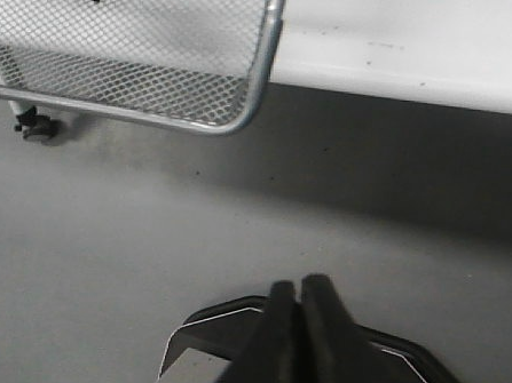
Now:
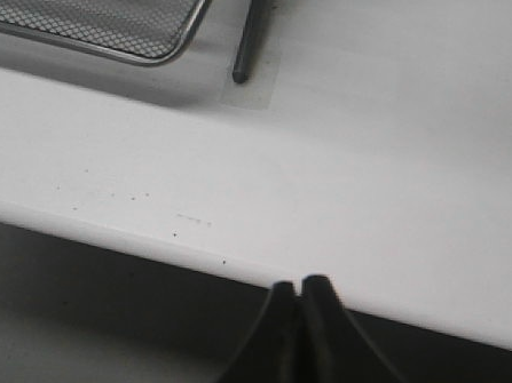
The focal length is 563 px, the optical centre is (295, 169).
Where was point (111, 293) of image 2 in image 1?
[310, 167]
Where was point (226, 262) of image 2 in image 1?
[424, 84]
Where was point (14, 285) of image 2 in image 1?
[227, 165]
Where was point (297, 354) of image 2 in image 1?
on the gripper
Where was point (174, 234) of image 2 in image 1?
[368, 63]
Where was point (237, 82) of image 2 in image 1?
out of view
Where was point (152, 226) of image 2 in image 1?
[345, 58]
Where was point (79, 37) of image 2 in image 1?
out of view
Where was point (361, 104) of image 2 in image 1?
out of view
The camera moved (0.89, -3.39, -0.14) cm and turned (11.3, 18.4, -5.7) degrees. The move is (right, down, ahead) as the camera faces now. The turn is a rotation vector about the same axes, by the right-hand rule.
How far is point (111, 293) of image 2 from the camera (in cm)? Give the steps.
In image 1: (310, 167)
Lens distortion: small
Without the rotation = (310, 167) rotated by (-11.3, -18.4, 5.7) degrees = (117, 275)
Disparity in y = 275 - 293 = -18 px
Pixels from centre = 275 - 169 = 106 px
Depth = (focal length * move down - pixels from centre * move ahead) / disparity = (563 * (-3.39) - 106 * (-0.14)) / (-18) = (-1908.57 - (-14.84)) / (-18) = -1893.73 / (-18) = 105.2 cm
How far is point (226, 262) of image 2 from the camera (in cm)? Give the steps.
In image 1: (424, 84)
Lens distortion: small
Without the rotation = (424, 84) rotated by (-11.3, -18.4, 5.7) degrees = (242, 201)
Disparity in y = 201 - 262 = -61 px
Pixels from centre = 201 - 169 = 32 px
Depth = (focal length * move down - pixels from centre * move ahead) / disparity = (563 * (-3.39) - 32 * (-0.14)) / (-61) = (-1908.57 - (-4.48)) / (-61) = -1904.09 / (-61) = 31.2 cm
